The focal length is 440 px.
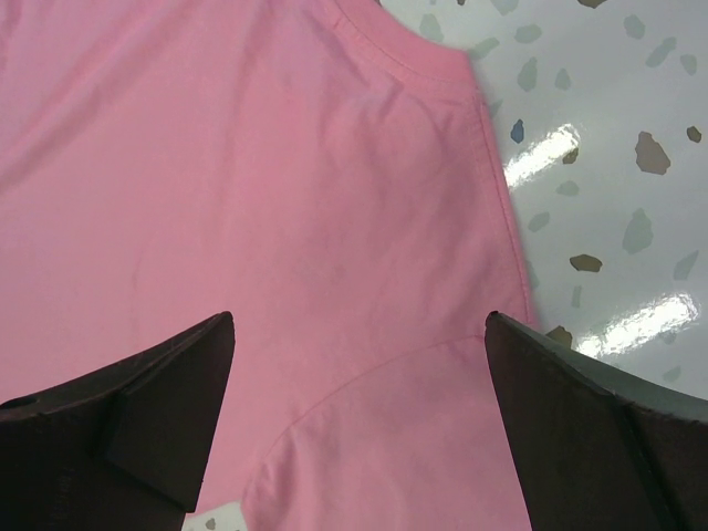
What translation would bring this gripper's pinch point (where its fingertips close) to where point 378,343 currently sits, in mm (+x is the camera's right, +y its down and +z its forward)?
(10, 23, 98)

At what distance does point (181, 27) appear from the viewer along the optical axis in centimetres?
28.5

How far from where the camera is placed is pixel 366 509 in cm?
25.7

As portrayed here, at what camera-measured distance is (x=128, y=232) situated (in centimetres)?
31.3

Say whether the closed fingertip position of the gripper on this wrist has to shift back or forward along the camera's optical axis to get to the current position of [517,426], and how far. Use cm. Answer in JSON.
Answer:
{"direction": "back", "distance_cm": 3.0}

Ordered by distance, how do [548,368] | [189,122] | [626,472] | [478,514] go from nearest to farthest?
[626,472] < [548,368] < [478,514] < [189,122]

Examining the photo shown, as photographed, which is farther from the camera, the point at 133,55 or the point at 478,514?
the point at 133,55

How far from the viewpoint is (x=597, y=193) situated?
0.204 meters

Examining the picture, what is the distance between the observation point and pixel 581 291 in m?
0.209

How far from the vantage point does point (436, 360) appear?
0.236 metres

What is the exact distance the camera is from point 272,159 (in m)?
0.266

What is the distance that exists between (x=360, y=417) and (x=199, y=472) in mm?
146

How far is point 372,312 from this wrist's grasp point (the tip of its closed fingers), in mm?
99

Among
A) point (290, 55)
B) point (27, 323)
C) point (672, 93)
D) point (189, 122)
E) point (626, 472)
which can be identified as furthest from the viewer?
point (27, 323)

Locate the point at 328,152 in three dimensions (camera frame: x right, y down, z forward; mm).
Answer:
(-20, -70, 252)

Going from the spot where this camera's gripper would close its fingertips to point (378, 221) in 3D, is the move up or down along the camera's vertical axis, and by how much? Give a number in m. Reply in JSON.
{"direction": "up", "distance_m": 0.046}

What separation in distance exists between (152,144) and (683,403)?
32.3 cm

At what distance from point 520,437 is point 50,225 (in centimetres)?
37.9

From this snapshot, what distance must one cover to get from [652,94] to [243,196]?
0.733 feet

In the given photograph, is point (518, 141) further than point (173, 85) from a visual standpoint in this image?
No

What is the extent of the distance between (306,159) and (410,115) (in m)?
0.066

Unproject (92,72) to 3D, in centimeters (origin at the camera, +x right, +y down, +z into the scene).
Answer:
(-20.0, -14.8, 31.7)

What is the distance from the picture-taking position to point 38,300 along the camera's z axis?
0.354 meters

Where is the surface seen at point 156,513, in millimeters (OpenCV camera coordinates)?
(-45, 53, 94)

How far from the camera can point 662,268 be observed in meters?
0.196

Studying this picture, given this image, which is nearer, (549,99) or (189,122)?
(549,99)

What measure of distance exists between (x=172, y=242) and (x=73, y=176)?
0.110 meters
